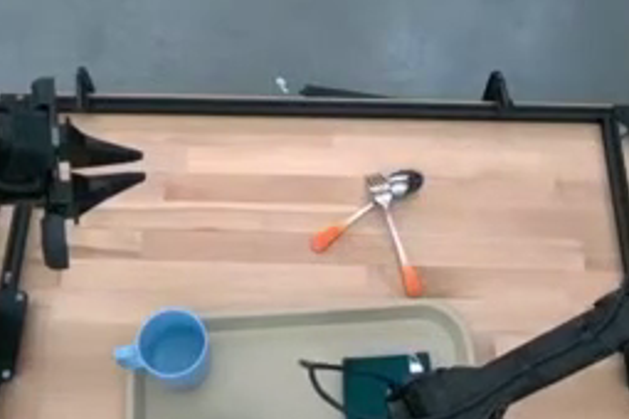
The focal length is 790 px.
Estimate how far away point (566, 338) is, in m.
0.684
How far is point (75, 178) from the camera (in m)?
0.715
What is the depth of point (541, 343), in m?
0.694
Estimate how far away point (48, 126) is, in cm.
74.0
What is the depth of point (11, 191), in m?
0.710
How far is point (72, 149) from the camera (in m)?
0.743
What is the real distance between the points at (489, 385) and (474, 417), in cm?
3.2
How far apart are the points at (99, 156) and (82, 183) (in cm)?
4.7
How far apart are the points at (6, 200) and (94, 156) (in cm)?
9.3
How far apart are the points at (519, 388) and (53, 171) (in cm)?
47.1
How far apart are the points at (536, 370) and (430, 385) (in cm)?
9.8
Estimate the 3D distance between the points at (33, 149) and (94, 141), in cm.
9.2
